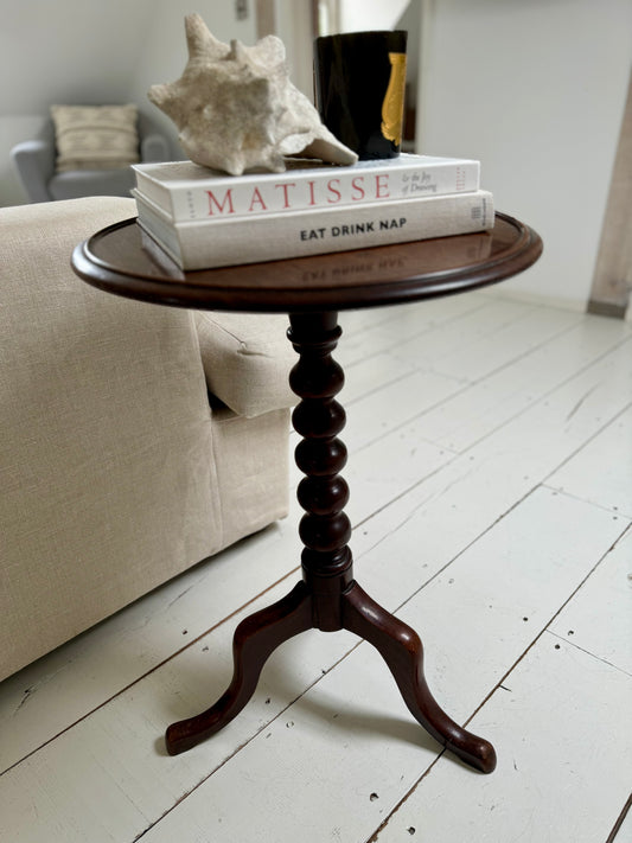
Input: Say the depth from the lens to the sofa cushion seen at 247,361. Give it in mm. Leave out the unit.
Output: 1106
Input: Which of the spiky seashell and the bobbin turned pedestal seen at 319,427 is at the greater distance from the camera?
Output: bobbin turned pedestal
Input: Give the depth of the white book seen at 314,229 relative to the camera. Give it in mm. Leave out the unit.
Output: 775
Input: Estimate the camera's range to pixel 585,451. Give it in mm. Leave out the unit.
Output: 1632
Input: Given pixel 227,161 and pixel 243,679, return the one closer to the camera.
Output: pixel 227,161
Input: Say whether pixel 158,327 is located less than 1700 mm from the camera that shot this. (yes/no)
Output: yes
